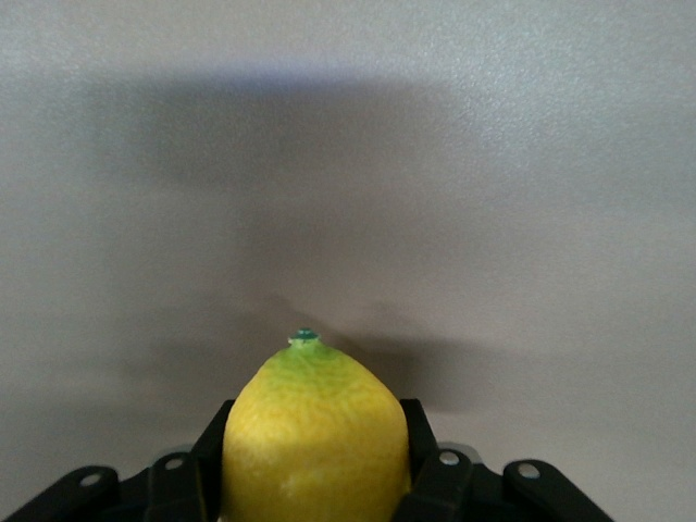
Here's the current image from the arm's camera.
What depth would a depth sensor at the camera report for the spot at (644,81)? 11.7 cm
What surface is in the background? A plain, slightly shiny grey surface
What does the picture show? A yellow lemon with a greenish tip is held between the black fingers of a gripper in front of a plain grey surface.
